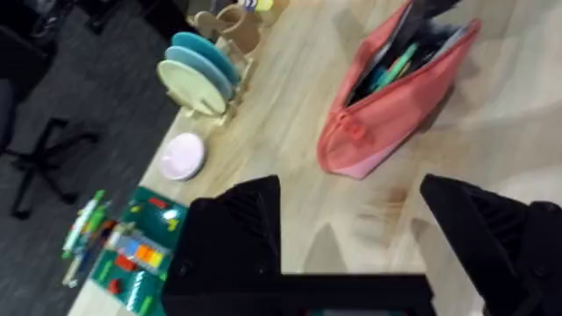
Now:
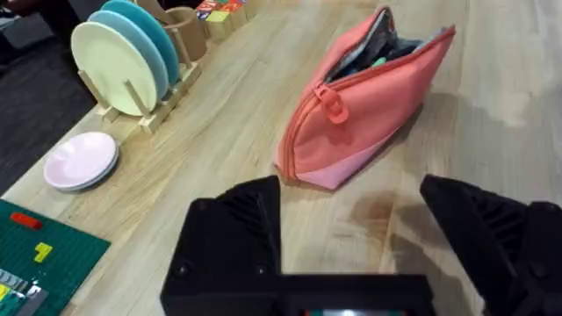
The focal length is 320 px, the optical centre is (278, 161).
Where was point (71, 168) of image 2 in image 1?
[176, 164]
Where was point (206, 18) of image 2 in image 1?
[255, 7]
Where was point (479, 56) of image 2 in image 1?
[530, 17]
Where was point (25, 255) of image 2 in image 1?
[162, 227]
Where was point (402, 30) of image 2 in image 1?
out of view
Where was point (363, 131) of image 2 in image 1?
[382, 135]
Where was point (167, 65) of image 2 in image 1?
[227, 76]
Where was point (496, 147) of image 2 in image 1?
[518, 132]
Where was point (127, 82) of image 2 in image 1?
[201, 100]
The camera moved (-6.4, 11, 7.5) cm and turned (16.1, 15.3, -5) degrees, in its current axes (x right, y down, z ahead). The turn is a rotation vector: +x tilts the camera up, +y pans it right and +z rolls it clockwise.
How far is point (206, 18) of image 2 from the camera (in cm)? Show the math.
In image 1: (255, 7)
Lens distortion: small
With the camera's turn undone = (255, 7) rotated by (-16.1, -15.3, 5) degrees = (181, 98)
Parallax in y = 98 − 18 = 80 px
Pixels from centre = 98 − 161 = -63 px
Depth = (focal length × move down − pixels from centre × move ahead) ÷ parallax = (320 × 11 − (-63) × 7.5) ÷ 80 = (3520 − (-472.5)) ÷ 80 = 3992.5 ÷ 80 = 49.9 cm
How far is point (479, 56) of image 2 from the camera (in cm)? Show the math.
In image 1: (530, 17)
Lens distortion: small
With the camera's turn undone = (530, 17) rotated by (-16.1, -15.3, 5) degrees = (408, 142)
Parallax in y = 142 − 56 = 86 px
Pixels from centre = 142 − 161 = -19 px
Depth = (focal length × move down − pixels from centre × move ahead) ÷ parallax = (320 × 11 − (-19) × 7.5) ÷ 86 = (3520 − (-142.5)) ÷ 86 = 3662.5 ÷ 86 = 42.6 cm
